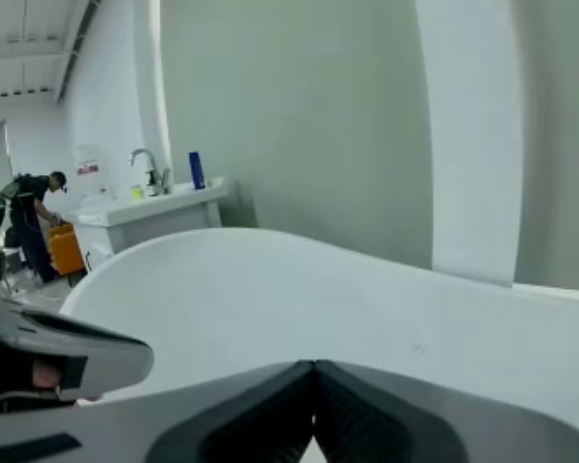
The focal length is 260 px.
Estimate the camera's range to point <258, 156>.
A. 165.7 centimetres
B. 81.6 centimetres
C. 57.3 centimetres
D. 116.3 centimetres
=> D
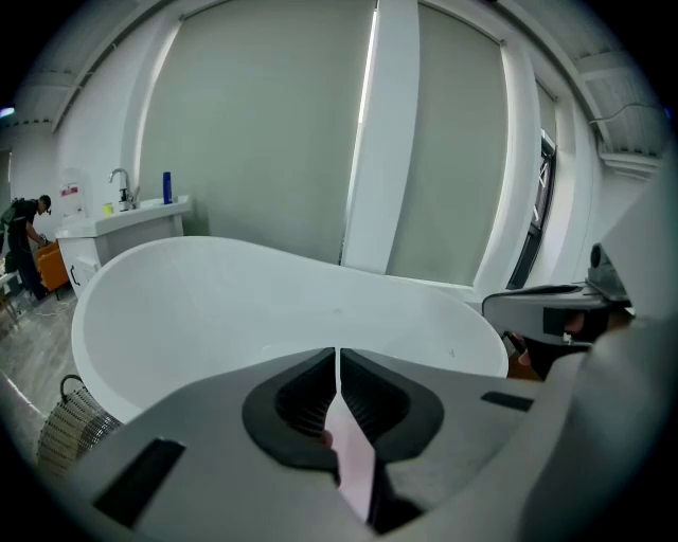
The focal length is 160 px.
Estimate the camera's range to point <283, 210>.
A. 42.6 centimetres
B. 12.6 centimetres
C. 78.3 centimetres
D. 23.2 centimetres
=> C
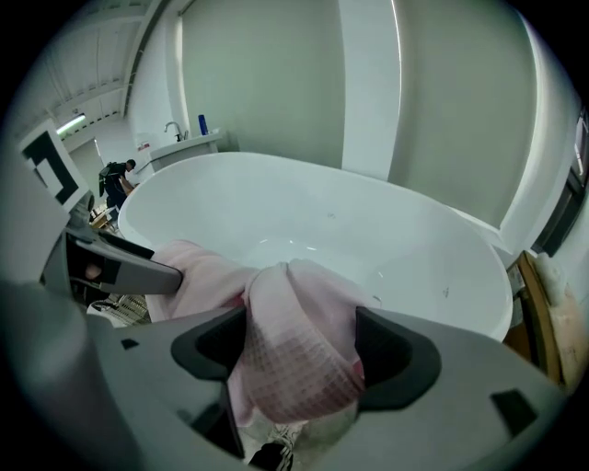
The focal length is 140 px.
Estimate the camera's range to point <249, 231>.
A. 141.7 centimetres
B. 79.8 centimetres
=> B
